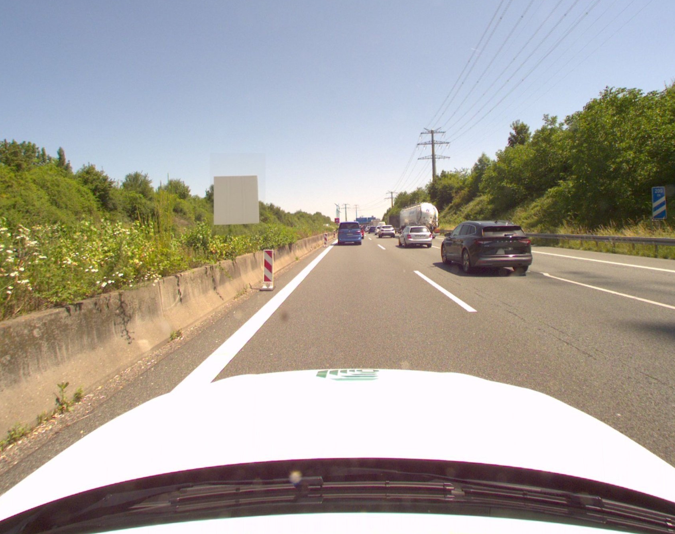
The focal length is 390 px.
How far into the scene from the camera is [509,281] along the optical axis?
10.0 metres

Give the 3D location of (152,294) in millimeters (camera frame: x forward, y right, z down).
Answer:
(5285, -2470, 345)

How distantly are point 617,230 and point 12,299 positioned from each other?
25.8 meters

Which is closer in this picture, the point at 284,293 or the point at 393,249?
the point at 284,293

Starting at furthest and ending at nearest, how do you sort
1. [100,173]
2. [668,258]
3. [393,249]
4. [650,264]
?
[100,173], [393,249], [668,258], [650,264]

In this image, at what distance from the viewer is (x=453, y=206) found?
73.0 m

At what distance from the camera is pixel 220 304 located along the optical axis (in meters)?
7.49

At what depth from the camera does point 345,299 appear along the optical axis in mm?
8249

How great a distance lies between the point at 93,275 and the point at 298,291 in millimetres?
5154

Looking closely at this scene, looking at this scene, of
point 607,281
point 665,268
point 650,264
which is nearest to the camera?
point 607,281

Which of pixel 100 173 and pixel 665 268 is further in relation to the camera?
pixel 100 173

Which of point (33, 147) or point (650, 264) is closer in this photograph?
point (650, 264)

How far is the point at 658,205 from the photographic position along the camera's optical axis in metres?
17.8

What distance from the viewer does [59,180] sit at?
34.9 m

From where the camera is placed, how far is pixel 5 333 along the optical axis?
10.1 ft

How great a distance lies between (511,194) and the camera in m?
43.0

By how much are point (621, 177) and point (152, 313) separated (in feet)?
87.9

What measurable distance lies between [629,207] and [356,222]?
17729mm

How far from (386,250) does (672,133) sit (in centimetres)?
1687

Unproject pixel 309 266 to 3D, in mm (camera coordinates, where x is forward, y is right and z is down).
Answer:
(14978, -1086, -89)

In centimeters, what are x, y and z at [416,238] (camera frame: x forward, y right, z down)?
(2442, 505, -189)

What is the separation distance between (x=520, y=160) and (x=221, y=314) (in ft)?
141

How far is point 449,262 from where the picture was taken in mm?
14310
